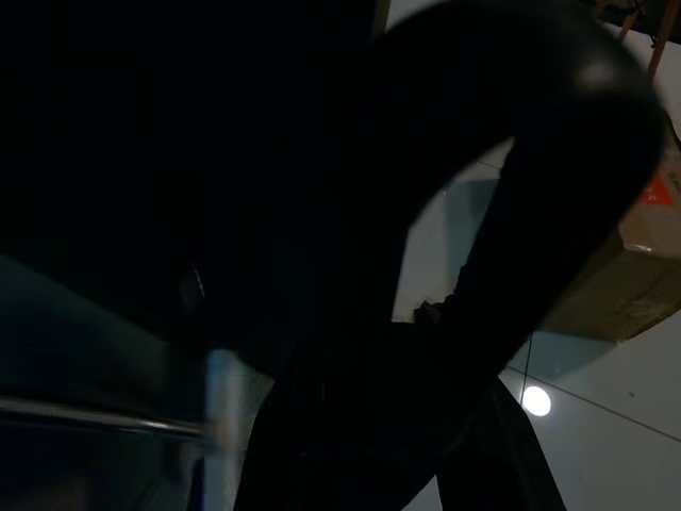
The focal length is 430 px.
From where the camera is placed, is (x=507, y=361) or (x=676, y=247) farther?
(x=676, y=247)

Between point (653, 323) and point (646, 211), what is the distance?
0.811 ft

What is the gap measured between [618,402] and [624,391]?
29 millimetres

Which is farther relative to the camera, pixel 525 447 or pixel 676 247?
pixel 676 247

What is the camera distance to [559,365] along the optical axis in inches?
31.72

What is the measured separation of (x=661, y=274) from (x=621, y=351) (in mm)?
270

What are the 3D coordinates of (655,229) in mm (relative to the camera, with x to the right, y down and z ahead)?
(457, -34, 623)

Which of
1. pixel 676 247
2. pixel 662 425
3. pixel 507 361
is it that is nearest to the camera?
pixel 507 361

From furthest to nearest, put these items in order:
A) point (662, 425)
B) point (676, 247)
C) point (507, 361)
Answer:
point (662, 425)
point (676, 247)
point (507, 361)

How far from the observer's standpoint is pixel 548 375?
0.793 metres

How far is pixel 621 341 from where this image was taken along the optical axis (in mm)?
840

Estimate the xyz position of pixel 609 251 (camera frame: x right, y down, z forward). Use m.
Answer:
(0.408, -0.001, 0.653)

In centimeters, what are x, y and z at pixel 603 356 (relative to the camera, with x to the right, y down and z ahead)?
(50.6, 20.0, 82.6)

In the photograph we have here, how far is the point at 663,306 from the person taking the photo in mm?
710

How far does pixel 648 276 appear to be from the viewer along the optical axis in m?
0.642

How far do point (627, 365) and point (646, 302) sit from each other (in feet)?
0.589

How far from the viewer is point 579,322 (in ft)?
2.628

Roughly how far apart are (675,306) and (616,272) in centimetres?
15.2

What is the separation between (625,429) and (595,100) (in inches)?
36.45

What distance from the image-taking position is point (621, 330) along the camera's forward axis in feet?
2.629

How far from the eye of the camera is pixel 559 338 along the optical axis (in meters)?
0.836

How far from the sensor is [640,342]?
0.850m

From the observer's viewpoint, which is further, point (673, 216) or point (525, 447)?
point (673, 216)
